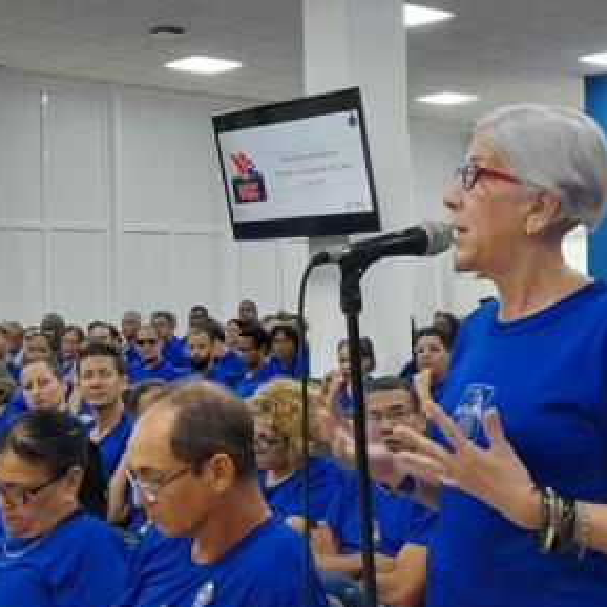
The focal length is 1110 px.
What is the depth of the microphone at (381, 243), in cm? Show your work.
Opposite edges: (310, 258), (453, 235)
Physical size parallel to the image plane ≈ 19.6 cm
Apparent size = √((453 - 310)² + (258 - 235)²) = 145 px
Depth = focal length × physical size / apparent size = 1110 × 19.6 / 145 = 150.0 cm
